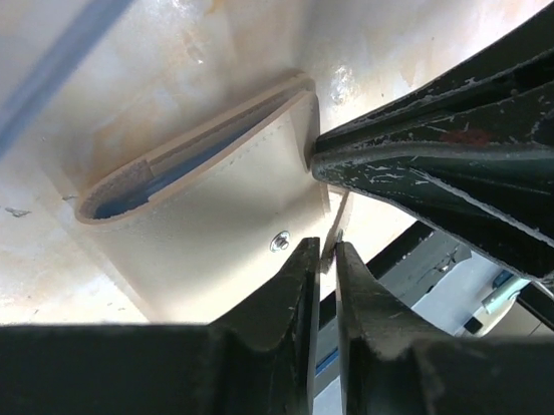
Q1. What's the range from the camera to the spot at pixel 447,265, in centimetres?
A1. ~39.3 cm

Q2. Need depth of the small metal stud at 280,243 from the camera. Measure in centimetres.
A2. ~16.0 cm

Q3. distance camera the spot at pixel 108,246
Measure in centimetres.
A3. ~11.7 cm

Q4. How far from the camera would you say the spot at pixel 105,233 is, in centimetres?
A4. ~11.3 cm

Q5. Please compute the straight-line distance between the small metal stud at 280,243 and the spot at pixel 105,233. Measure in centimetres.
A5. ~6.5 cm

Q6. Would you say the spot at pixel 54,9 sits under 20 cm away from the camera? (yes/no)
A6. yes

